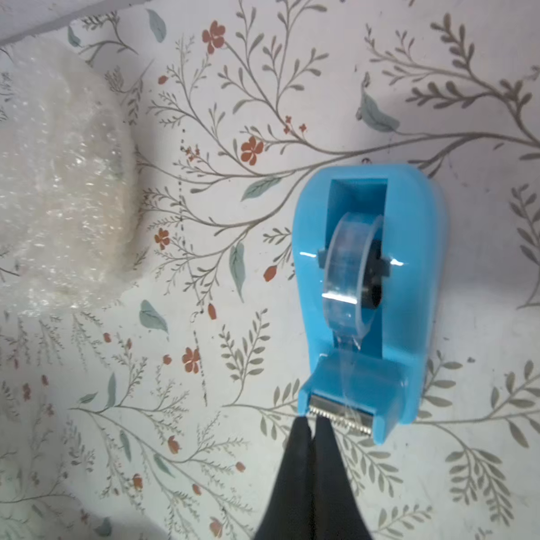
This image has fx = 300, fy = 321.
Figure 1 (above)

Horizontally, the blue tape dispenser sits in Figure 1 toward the right.
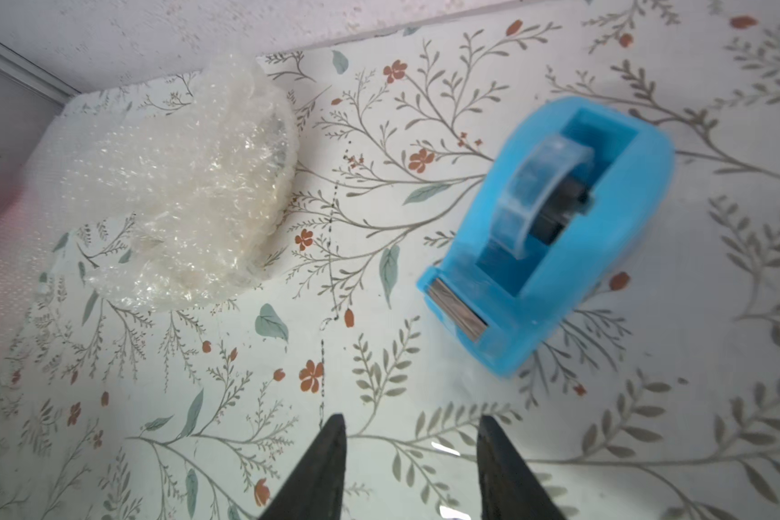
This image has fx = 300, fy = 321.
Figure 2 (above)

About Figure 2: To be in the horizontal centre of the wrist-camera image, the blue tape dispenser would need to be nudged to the left.
